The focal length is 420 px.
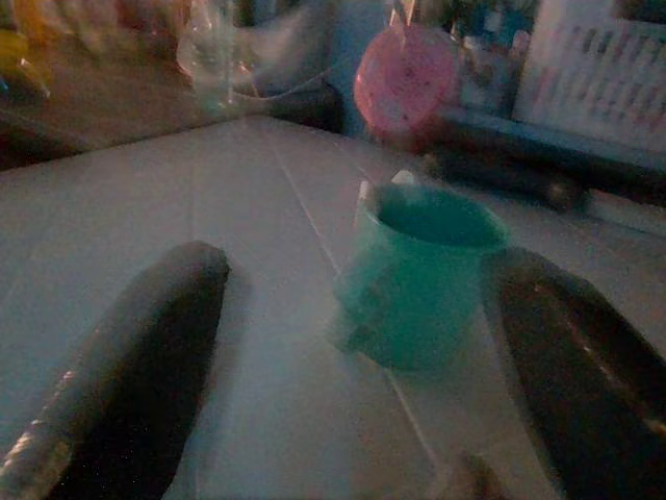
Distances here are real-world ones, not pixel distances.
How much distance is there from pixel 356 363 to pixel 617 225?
367mm

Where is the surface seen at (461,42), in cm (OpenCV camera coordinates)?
(18.0, -27.6, 57.9)

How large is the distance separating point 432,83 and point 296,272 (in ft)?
1.322

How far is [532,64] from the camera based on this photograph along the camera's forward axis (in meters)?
0.531

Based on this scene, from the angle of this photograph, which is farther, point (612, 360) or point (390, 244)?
point (390, 244)

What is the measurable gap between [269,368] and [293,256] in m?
0.107

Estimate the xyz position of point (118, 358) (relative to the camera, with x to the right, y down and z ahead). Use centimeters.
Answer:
(-3.1, 1.7, 6.0)

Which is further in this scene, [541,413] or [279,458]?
[279,458]

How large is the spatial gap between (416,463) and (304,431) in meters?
0.051

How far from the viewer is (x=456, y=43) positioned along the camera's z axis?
0.570 meters

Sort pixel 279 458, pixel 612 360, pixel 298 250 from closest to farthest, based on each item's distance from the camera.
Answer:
pixel 612 360, pixel 279 458, pixel 298 250

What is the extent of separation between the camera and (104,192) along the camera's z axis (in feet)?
1.197

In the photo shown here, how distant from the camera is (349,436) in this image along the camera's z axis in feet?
0.619

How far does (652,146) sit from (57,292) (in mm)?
636

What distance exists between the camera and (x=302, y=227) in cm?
35.1

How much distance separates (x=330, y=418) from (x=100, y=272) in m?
0.173

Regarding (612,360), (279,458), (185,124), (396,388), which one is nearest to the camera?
(612,360)

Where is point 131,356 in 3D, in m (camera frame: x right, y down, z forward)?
(-0.029, 0.017, 0.061)

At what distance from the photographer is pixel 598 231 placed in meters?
0.422

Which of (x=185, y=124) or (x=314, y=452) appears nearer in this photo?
(x=314, y=452)

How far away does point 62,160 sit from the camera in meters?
0.413

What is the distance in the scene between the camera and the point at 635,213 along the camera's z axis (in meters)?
0.468

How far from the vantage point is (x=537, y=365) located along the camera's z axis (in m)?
0.077
